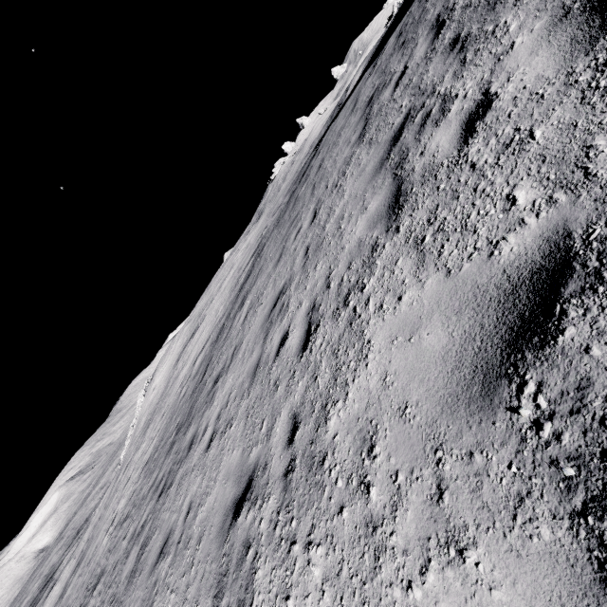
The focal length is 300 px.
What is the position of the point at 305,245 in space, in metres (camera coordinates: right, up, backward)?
(0.06, 1.37, -7.13)

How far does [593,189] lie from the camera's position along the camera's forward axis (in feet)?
5.82

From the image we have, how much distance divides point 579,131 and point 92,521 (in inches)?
2052

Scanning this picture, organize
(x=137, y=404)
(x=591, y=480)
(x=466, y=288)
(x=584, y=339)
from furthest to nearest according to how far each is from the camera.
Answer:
1. (x=137, y=404)
2. (x=466, y=288)
3. (x=584, y=339)
4. (x=591, y=480)

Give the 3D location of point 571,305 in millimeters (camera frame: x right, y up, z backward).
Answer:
(1421, -13, -1609)

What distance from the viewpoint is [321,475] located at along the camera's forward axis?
2.80 metres

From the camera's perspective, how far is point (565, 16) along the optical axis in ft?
8.44

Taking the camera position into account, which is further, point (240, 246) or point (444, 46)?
point (240, 246)

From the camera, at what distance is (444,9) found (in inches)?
218

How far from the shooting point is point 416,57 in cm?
586

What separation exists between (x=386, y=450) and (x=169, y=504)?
785 cm

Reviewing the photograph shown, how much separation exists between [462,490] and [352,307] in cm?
226

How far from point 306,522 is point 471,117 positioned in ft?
14.2

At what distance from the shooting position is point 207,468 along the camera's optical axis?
244 inches

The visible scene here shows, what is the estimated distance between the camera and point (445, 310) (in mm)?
2363

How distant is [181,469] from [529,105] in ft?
32.4

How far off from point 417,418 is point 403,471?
0.36 meters

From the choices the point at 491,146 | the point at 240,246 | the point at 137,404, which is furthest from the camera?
the point at 137,404

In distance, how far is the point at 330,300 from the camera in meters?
4.38

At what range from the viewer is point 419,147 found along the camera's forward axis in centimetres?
397

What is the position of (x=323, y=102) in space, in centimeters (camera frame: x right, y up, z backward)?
(464, 4569, -6912)

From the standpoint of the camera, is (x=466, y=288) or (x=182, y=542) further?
(x=182, y=542)

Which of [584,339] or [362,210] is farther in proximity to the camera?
[362,210]
